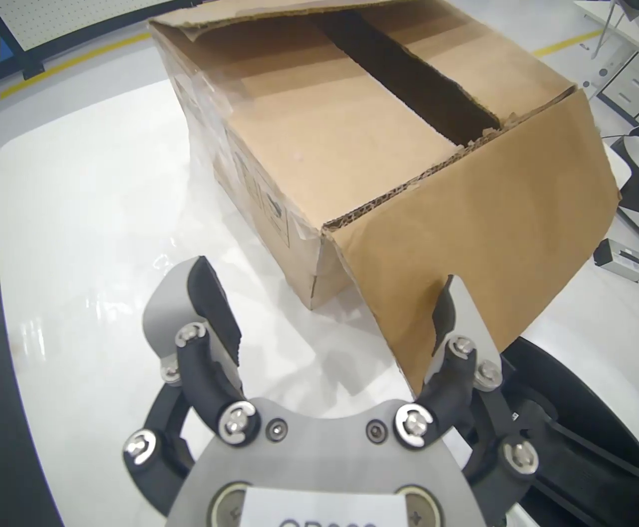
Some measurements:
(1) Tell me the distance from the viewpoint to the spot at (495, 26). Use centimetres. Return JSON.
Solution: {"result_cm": 214.6}
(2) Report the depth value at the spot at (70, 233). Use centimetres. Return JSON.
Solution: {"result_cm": 26.0}
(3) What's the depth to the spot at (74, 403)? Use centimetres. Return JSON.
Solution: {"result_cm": 19.8}
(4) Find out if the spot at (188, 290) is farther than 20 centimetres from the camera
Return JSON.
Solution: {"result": false}
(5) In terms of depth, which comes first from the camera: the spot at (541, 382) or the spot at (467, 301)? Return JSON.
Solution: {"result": "spot at (467, 301)"}
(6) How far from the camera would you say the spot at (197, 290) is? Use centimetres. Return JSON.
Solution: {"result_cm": 9.1}
